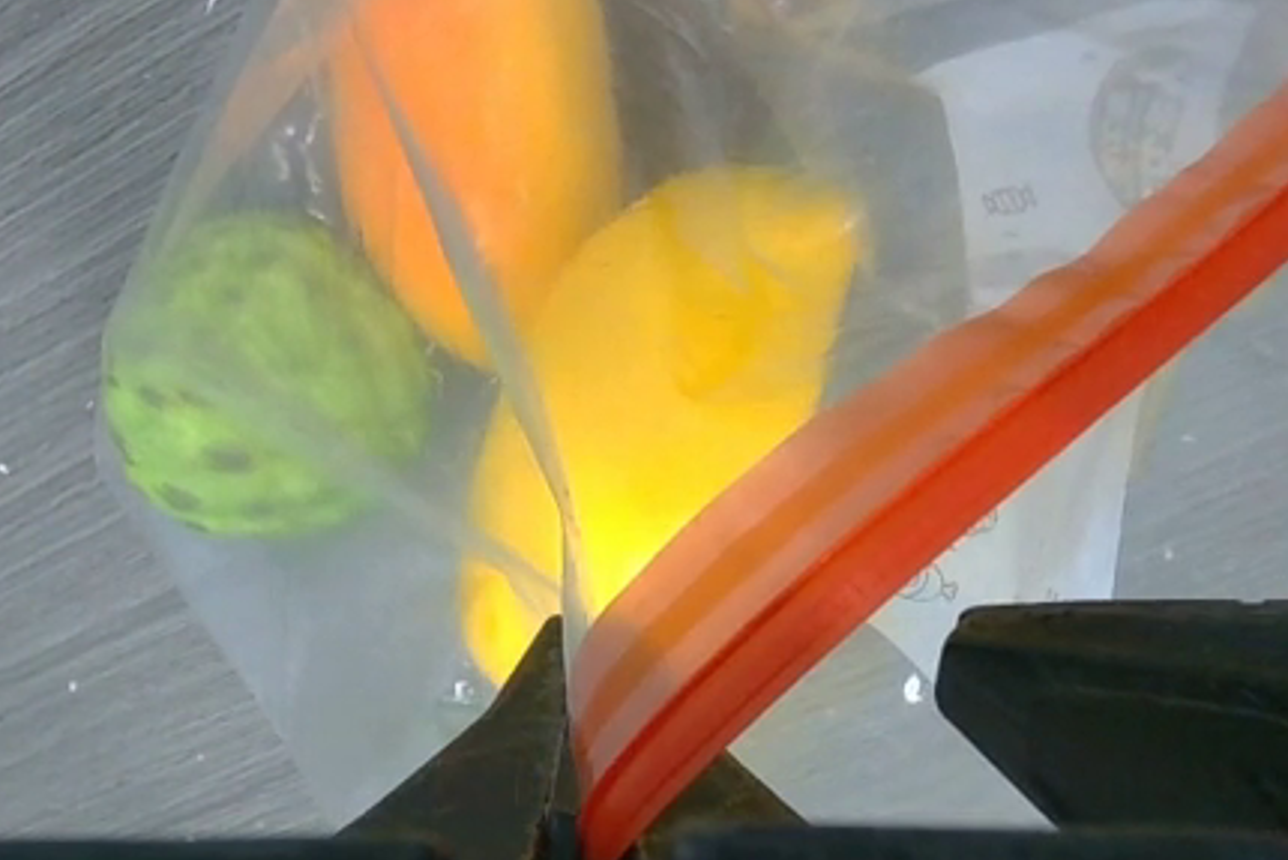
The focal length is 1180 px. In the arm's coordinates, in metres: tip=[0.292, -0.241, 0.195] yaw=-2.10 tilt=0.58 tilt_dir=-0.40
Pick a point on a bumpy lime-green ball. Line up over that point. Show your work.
Bumpy lime-green ball: pixel (262, 322)
Where the gripper would land: (645, 395)
Error right in the image ≈ -0.104 m
Error up in the image ≈ 0.013 m
Image right, in the arm's axes = (cos(yaw), sin(yaw)) = (cos(-2.10), sin(-2.10)) = (-0.505, -0.863)
Image up, in the arm's axes = (-sin(yaw), cos(yaw)) = (0.863, -0.505)
Move = error right · image right + error up · image up = -0.104 · (-0.505, -0.863) + 0.013 · (0.863, -0.505) = (0.064, 0.083) m
New position = tip + move = (0.292, -0.241) + (0.064, 0.083) = (0.356, -0.158) m
Length of the move = √(0.064² + 0.083²) = 0.105 m
Lined up to begin with (within 0.02 m)? 0.105 ≥ 0.02, so no
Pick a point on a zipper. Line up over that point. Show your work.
Zipper: pixel (942, 459)
Where the gripper would land: (645, 395)
Error right in the image ≈ 0.031 m
Error up in the image ≈ 0.038 m (measured parallel to the ground, though from here the point appears below the landing spot)
Image right, in the arm's axes = (cos(yaw), sin(yaw)) = (cos(-2.10), sin(-2.10)) = (-0.505, -0.863)
Image up, in the arm's axes = (-sin(yaw), cos(yaw)) = (0.863, -0.505)
Move = error right · image right + error up · image up = 0.031 · (-0.505, -0.863) + 0.038 · (0.863, -0.505) = (0.017, -0.046) m
New position = tip + move = (0.292, -0.241) + (0.017, -0.046) = (0.309, -0.287) m
Length of the move = √(0.017² + (-0.046)²) = 0.049 m
Lined up to begin with (within 0.02 m)? 0.049 ≥ 0.02, so no
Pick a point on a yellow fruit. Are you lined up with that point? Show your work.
Yellow fruit: pixel (474, 22)
Where the gripper would land: (645, 395)
Error right in the image ≈ -0.045 m
Error up in the image ≈ 0.088 m
Image right, in the arm's axes = (cos(yaw), sin(yaw)) = (cos(-2.10), sin(-2.10)) = (-0.505, -0.863)
Image up, in the arm's axes = (-sin(yaw), cos(yaw)) = (0.863, -0.505)
Move = error right · image right + error up · image up = -0.045 · (-0.505, -0.863) + 0.088 · (0.863, -0.505) = (0.099, -0.006) m
New position = tip + move = (0.292, -0.241) + (0.099, -0.006) = (0.391, -0.247) m
Length of the move = √(0.099² + (-0.006)²) = 0.099 m
Lined up (within 0.02 m)? 0.099 ≥ 0.02, so no
